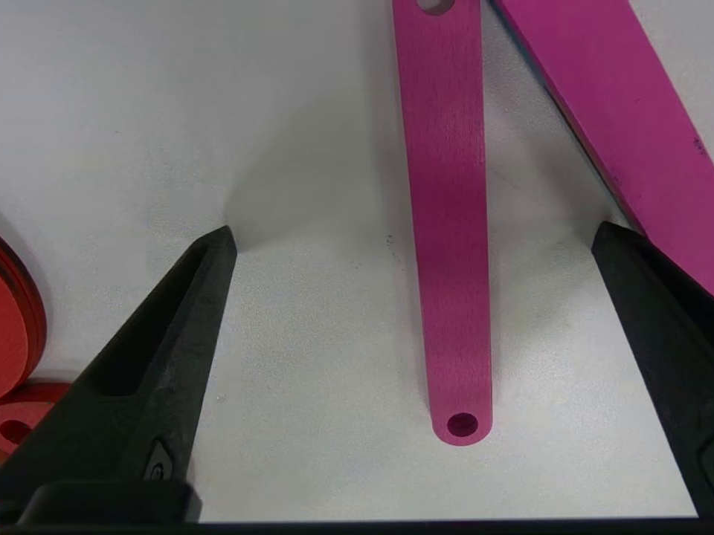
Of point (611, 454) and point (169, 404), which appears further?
point (611, 454)

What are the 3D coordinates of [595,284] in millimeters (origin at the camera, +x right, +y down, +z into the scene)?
(63, 5, 124)

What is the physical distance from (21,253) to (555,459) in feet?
0.550

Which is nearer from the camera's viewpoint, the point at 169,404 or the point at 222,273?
the point at 169,404

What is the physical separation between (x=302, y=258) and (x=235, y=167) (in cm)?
2.8

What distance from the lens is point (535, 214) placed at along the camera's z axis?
0.384 feet

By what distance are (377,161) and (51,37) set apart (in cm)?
7.8

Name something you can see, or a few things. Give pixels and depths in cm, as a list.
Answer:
- slanted pink strip (449, 222): 11.4 cm

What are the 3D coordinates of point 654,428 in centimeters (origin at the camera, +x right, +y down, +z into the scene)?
(9.1, 4.9, 14.1)

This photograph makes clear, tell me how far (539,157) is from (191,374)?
90mm

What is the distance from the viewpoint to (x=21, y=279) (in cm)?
13.2

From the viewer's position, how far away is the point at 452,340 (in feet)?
0.418

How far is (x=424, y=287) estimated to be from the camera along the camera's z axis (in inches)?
4.80

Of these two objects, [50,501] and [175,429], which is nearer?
[50,501]

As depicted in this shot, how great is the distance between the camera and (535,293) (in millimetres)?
126

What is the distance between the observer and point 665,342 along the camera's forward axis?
0.087 m

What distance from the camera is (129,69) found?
11.1 cm

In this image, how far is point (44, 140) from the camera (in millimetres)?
119
